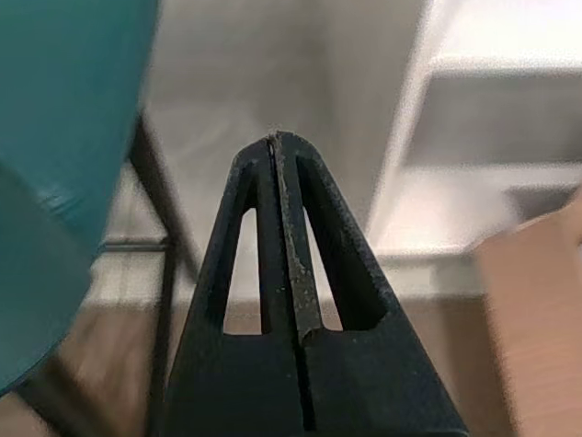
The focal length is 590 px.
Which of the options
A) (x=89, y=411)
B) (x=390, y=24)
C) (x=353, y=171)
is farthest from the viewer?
(x=353, y=171)

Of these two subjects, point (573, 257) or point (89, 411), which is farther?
point (573, 257)

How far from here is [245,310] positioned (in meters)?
0.91

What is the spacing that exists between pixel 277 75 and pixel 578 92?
561 millimetres

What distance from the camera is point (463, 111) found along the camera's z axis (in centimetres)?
103.4

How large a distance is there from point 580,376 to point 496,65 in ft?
1.16

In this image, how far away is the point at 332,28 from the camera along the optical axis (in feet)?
3.69

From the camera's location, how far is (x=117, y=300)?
36.87 inches

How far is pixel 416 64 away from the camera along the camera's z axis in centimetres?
58.1

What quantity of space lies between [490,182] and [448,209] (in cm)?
9.0

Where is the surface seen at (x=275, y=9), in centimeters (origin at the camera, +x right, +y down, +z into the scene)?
(-3.8, -49.4, 137.9)

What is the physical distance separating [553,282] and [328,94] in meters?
0.62

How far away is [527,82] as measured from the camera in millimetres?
1071

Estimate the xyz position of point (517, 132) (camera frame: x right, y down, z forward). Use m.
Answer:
(0.367, -0.143, 1.008)

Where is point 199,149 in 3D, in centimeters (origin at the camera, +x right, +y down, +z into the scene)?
(-17.8, -13.3, 112.5)

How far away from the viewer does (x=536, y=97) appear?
3.463 ft

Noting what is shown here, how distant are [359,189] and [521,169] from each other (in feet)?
0.91

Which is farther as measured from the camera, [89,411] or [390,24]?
[390,24]

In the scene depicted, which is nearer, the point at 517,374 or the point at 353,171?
the point at 517,374

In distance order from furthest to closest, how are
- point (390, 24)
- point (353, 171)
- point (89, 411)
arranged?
point (353, 171) → point (390, 24) → point (89, 411)

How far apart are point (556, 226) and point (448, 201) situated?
0.556ft

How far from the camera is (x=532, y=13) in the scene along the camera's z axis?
62.8cm

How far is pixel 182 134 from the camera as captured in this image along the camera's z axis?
3.760ft
